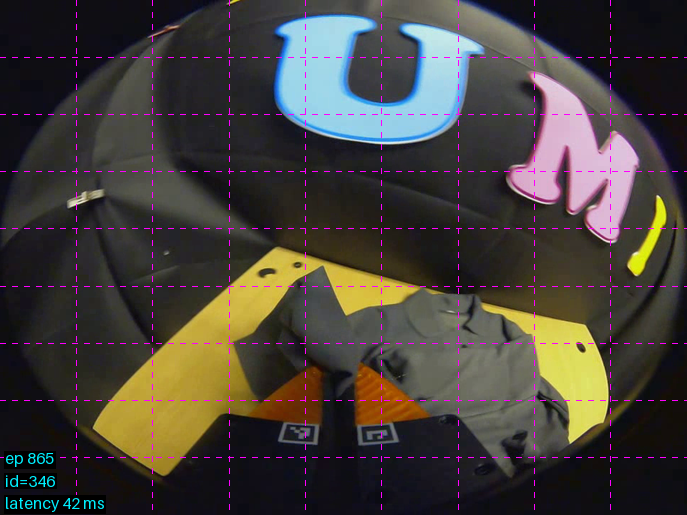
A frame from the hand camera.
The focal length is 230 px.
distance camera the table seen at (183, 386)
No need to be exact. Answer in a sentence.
Looking through the camera, the table seen at (183, 386) is about 0.21 meters away.

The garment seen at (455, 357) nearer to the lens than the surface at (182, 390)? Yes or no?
No.

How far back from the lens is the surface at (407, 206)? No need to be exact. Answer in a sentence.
From the viewpoint of this photo, the surface at (407, 206) is 0.37 meters away.

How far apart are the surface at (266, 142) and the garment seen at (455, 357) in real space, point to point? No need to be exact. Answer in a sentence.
Measured in 3D, the distance from the surface at (266, 142) to the garment seen at (455, 357) is 0.54 meters.

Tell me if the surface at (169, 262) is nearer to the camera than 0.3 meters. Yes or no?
No.

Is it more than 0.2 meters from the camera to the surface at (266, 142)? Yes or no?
Yes.

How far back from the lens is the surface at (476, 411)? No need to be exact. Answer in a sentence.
The surface at (476, 411) appears at a camera distance of 0.23 meters.

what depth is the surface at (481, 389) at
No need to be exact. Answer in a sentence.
The surface at (481, 389) has a depth from the camera of 0.27 meters.

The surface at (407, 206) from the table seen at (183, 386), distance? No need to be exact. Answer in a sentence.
distance from the surface at (407, 206) to the table seen at (183, 386) is roughly 0.47 meters

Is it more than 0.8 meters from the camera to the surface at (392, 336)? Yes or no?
No.

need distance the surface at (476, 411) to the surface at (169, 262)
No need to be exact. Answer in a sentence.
The 3D distance between the surface at (476, 411) and the surface at (169, 262) comes to 0.74 meters.

